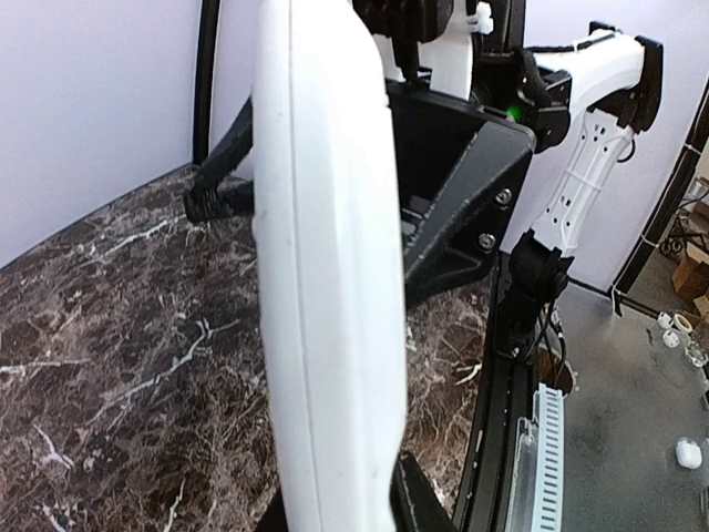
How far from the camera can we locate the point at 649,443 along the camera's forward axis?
14.91 inches

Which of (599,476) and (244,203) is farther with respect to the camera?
(599,476)

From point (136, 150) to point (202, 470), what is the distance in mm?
659

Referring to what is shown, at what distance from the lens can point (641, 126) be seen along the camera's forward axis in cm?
33.5

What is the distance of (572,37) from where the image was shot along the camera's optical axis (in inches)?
19.16

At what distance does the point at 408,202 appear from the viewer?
0.176 meters

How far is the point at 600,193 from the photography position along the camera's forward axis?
1.976ft

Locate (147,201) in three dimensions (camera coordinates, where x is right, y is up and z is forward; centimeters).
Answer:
(-38.2, 12.8, 66.2)

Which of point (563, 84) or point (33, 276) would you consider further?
point (33, 276)

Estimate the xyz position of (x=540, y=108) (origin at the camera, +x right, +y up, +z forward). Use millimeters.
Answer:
(131, 107, 218)

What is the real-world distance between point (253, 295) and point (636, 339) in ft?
2.281

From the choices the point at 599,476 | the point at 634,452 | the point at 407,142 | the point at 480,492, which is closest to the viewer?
the point at 480,492

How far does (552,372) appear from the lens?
0.479 m

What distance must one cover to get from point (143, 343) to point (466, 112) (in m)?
0.422

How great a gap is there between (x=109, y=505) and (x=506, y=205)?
0.377m

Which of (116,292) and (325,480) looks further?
(116,292)

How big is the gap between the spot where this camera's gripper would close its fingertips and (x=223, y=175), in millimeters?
116

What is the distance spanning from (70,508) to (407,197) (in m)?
0.375

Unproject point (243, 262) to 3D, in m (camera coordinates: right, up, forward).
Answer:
(-0.155, 0.008, 0.566)

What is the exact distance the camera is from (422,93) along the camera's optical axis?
15.1 centimetres

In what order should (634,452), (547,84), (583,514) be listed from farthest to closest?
1. (634,452)
2. (583,514)
3. (547,84)

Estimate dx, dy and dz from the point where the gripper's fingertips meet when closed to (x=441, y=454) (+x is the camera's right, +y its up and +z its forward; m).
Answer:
(0.099, -0.143, 0.266)

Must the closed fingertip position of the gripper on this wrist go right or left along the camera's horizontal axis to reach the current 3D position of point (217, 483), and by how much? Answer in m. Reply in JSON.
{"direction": "left", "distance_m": 0.031}

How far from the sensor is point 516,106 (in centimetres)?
22.2

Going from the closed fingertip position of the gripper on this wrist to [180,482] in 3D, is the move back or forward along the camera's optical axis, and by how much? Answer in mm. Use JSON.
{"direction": "forward", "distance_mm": 194}

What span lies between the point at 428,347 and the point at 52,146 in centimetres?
68.3

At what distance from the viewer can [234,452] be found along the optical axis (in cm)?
32.5
